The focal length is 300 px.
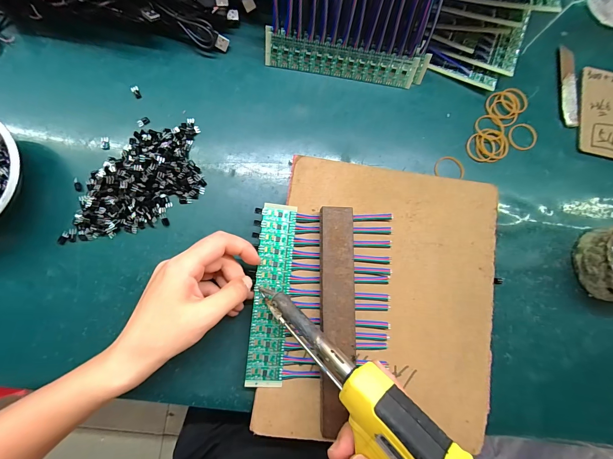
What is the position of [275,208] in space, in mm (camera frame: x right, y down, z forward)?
(-31, -21, 290)

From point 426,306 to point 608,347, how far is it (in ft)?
0.697

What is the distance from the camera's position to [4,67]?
31.2 centimetres

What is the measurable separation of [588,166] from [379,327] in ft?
1.082

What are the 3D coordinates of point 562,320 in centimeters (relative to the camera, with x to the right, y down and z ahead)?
(27.5, 9.8, 32.1)

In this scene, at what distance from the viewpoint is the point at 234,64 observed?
33.5cm

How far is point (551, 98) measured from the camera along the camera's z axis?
363mm

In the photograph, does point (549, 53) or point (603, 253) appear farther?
point (549, 53)

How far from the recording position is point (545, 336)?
0.316 m

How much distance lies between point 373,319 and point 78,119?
14.24 inches

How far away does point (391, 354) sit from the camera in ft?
0.913

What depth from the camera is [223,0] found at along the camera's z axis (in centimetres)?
31.0

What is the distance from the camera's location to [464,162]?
34.2 cm

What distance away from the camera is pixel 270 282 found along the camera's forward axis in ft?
0.913

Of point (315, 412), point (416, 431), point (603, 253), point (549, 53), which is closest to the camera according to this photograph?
point (416, 431)

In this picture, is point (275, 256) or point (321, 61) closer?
point (275, 256)

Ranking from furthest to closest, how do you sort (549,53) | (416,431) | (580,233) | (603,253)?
(549,53), (580,233), (603,253), (416,431)

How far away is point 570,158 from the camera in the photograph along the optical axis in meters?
0.360

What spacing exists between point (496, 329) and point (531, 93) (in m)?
0.287

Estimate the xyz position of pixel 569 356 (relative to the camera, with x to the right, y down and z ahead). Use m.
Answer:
(0.277, 0.134, 0.314)

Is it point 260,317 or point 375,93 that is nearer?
point 260,317

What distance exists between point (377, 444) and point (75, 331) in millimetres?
278

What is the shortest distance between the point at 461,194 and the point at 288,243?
0.619 ft
